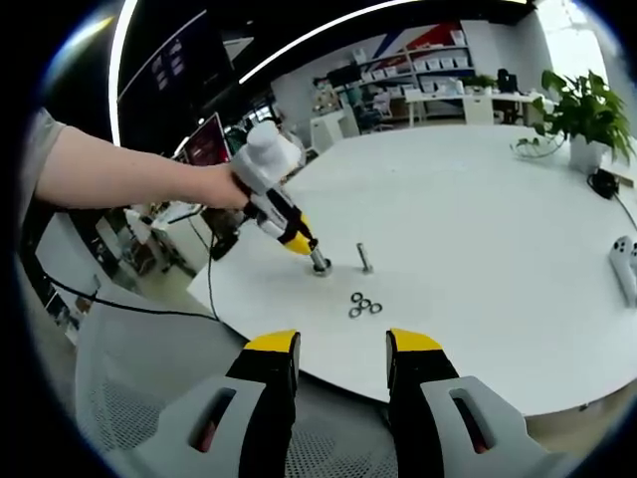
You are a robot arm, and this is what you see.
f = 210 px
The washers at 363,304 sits 0.308 meters from the camera.
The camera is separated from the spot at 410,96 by 2.159 meters.
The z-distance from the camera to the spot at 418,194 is 0.480 meters.
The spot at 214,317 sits 0.406 meters from the camera.
